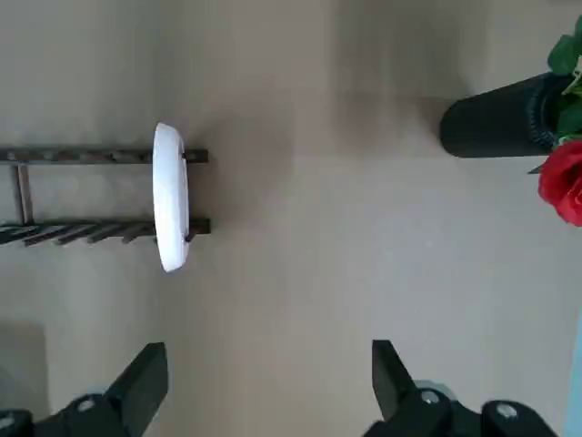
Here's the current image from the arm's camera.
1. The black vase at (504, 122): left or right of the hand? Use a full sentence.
Relative to the gripper, the black vase at (504, 122) is on the right.
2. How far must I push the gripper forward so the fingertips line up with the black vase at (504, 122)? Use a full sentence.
Depth-wise, along the approach, the black vase at (504, 122) lies in front of the fingers by 29.0 cm.
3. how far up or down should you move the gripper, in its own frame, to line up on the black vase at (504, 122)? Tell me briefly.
It's 14.1 cm up in the gripper's frame.
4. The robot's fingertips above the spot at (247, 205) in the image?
No.
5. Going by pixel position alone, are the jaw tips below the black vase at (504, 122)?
Yes.
